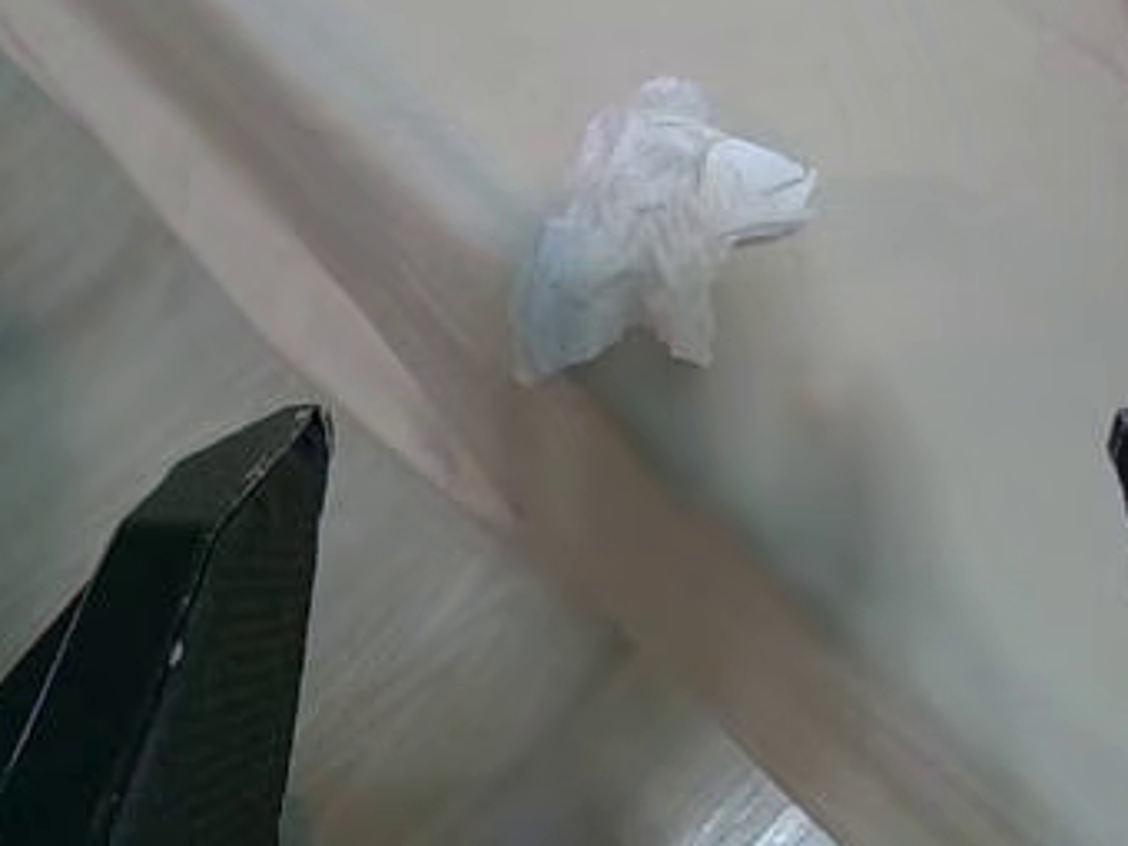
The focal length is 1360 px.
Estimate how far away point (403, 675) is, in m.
0.713
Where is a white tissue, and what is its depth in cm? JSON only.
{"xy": [668, 190], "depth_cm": 30.6}
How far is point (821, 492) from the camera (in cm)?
30.3
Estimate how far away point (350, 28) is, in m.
0.353
